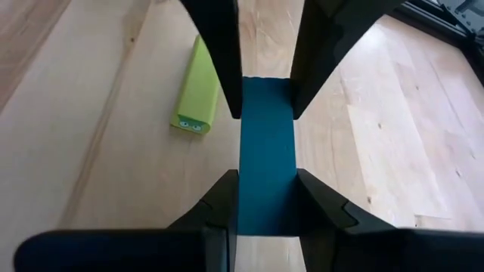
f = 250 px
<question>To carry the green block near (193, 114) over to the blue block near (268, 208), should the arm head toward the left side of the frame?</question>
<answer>No</answer>
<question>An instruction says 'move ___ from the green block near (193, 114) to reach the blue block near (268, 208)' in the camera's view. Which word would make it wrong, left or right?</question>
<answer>Left</answer>
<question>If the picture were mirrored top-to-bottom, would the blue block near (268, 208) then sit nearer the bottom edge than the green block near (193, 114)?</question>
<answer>No</answer>
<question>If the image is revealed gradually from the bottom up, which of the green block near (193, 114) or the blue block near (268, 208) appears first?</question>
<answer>The blue block</answer>
